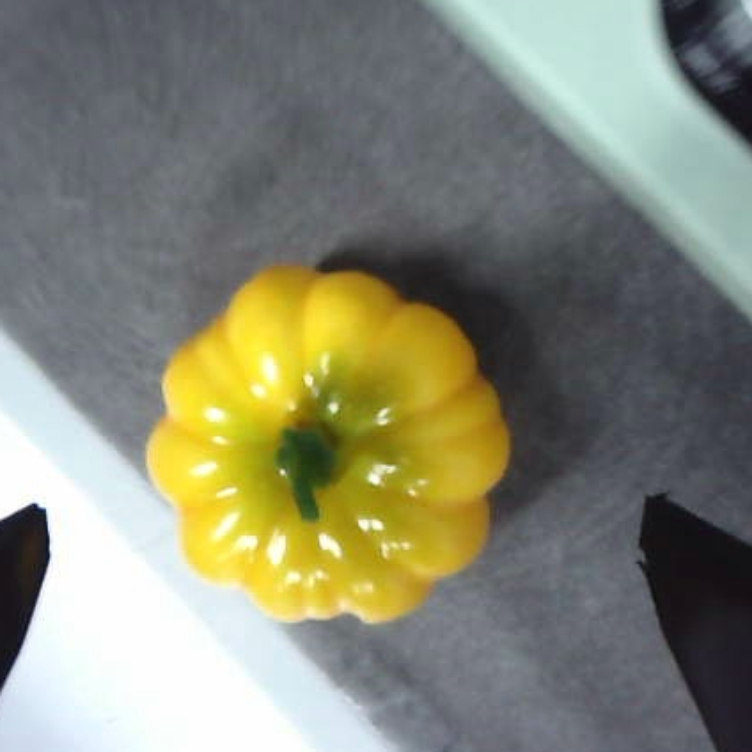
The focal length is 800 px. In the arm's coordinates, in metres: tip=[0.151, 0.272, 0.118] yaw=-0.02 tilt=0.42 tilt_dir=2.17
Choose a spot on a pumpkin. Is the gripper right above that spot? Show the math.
Pumpkin: pixel (327, 440)
Spot straight below the gripper: (400, 471)
Error right in the picture ~ -0.015 m
Error up in the picture ~ 0.006 m
Picture right, in the arm's axes = (cos(yaw), sin(yaw)) = (cos(-0.02), sin(-0.02)) = (1.000, -0.020)
Picture up, in the arm's axes = (-sin(yaw), cos(yaw)) = (0.020, 1.000)
Move = error right * picture right + error up * picture up = -0.015 * (1.000, -0.020) + 0.006 * (0.020, 1.000) = (-0.015, 0.006) m
Target = tip + move = (0.151, 0.272) + (-0.015, 0.006) = (0.136, 0.278) m
Distance to move = sqrt((-0.015)**2 + 0.006**2) = 0.016 m
Lined up (within 0.02 m)? 0.016 < 0.02, so yes
